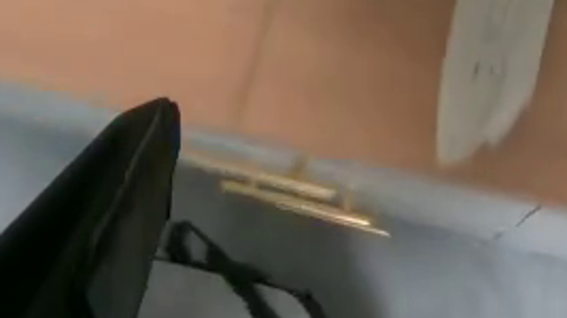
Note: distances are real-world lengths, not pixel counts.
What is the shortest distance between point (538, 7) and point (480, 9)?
0.026 meters

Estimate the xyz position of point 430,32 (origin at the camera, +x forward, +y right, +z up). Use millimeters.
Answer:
(311, 68, 58)

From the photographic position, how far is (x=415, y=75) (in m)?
0.309

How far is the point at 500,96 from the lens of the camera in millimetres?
287

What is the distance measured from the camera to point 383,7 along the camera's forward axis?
318 millimetres

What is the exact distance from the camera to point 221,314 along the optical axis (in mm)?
727

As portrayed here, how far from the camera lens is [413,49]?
31.1 centimetres

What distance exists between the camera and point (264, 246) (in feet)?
3.612

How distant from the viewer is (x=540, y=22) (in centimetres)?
29.1

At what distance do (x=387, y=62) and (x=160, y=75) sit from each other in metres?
0.105

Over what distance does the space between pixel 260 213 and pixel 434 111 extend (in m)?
0.811

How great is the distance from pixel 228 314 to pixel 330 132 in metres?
0.454

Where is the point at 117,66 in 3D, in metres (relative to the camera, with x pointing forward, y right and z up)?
(0.339, -0.076, 0.044)

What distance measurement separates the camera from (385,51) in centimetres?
31.4

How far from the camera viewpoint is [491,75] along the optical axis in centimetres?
28.8

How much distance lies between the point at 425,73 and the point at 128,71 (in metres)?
0.138

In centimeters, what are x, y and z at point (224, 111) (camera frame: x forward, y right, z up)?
(32.4, -2.6, 2.2)
